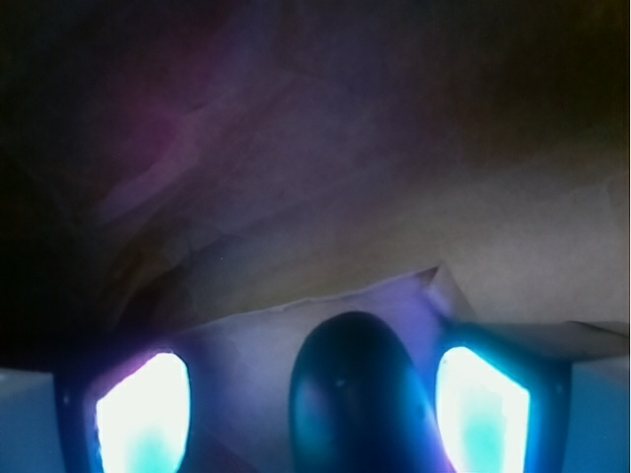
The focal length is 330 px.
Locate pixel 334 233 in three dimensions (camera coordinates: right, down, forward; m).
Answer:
(0.009, -0.002, 0.083)

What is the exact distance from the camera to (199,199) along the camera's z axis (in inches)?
3.30

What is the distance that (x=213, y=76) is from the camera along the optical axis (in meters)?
0.076

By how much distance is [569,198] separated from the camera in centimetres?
6.9

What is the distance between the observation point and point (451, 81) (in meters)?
0.070

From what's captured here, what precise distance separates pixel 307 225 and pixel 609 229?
7.0 centimetres

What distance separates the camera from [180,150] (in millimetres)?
81

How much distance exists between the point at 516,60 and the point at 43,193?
0.400ft

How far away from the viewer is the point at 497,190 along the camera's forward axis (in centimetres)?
7.2

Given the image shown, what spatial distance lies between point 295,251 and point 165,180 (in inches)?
1.50

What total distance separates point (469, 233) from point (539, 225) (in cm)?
1.5

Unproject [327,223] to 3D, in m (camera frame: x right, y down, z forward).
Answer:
(0.007, -0.005, 0.083)

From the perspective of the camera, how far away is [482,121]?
70 mm

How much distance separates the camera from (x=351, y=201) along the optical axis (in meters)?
0.081

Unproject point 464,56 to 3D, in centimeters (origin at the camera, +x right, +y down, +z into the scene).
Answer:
(3.6, -4.1, 6.8)

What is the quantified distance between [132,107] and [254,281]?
0.054m

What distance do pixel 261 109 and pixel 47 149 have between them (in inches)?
2.32

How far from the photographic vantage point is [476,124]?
7.1 cm
